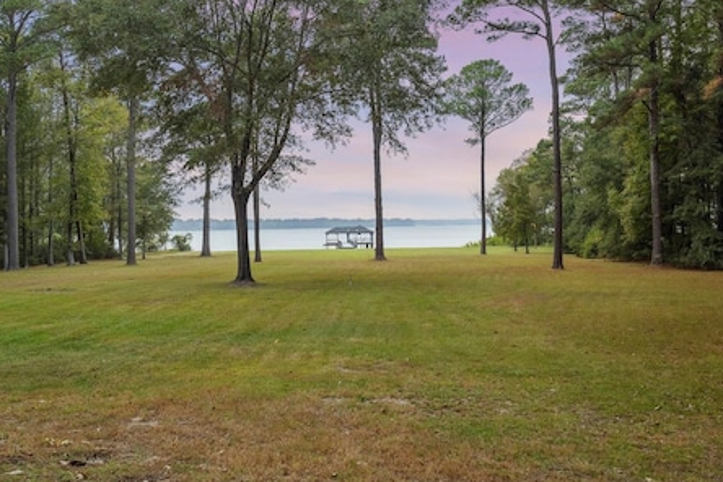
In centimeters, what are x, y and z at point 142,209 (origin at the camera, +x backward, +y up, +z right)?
(-4389, 236, -1626)

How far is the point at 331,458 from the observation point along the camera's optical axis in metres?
4.32

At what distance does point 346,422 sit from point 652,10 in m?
22.4

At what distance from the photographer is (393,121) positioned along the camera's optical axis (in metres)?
19.2

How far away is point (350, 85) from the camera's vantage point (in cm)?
1719

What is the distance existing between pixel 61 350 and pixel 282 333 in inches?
132

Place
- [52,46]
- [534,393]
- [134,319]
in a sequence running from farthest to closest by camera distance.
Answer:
1. [52,46]
2. [134,319]
3. [534,393]

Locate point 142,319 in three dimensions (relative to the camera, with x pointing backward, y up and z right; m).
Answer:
(-11.27, -1.50, -4.17)

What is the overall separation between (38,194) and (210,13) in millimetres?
24534

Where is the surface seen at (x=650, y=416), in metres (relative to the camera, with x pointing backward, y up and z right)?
(-5.32, -1.52, 2.51)

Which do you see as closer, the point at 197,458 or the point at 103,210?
the point at 197,458

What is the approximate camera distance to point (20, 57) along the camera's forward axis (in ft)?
92.1

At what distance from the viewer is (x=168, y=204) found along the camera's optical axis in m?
47.3

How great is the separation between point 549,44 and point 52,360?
21.6 m

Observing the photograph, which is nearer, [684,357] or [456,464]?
[456,464]

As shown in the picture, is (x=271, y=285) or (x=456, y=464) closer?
(x=456, y=464)

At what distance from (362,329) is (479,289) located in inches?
270

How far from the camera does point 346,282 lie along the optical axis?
1853 cm

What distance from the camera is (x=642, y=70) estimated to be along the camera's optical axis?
22249mm

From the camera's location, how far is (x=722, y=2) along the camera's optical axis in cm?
882

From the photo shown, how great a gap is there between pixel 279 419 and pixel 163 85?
14.5m

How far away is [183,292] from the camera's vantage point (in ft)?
53.2

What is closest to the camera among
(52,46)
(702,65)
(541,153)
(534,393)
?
(534,393)
